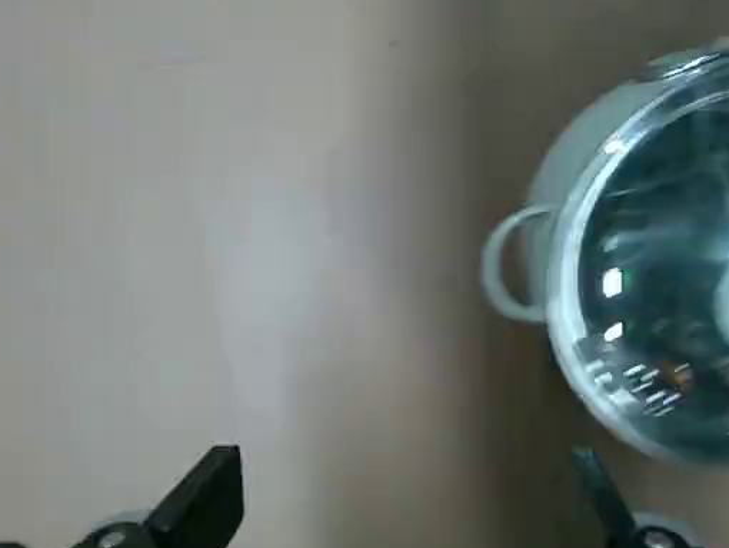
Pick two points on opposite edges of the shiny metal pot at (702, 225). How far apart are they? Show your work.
True span ~ 23.5 cm
Opposite edges: (686, 53), (686, 460)
Span in pixels = 460 - 53 = 407 px
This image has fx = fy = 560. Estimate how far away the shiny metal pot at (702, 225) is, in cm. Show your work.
Depth = focal length * true span / span in pixels = 560 * 23.5 / 407 = 32.3 cm
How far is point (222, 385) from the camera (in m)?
0.485
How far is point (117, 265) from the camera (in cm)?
46.2
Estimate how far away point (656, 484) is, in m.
0.486
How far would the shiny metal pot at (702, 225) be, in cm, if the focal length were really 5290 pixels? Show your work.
Depth = focal length * true span / span in pixels = 5290 * 23.5 / 407 = 305.4 cm
